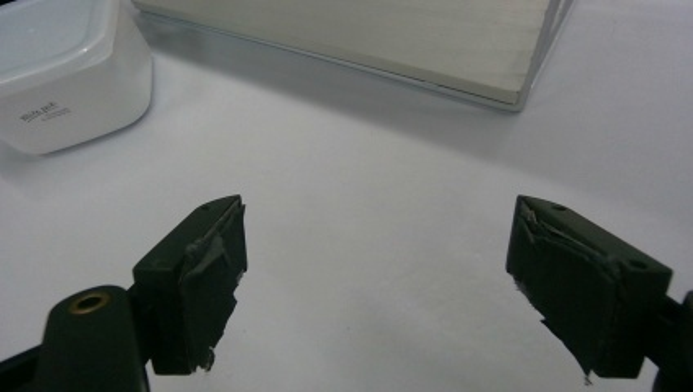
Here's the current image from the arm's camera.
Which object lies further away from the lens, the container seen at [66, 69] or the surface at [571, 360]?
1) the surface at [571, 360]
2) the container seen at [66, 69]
2
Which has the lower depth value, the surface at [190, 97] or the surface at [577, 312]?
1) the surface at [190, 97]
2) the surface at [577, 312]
2
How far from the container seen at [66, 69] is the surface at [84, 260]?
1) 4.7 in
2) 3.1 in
1
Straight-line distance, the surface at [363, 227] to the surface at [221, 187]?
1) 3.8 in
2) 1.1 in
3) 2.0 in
1
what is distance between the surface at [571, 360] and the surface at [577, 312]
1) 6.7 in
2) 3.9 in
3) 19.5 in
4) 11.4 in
2
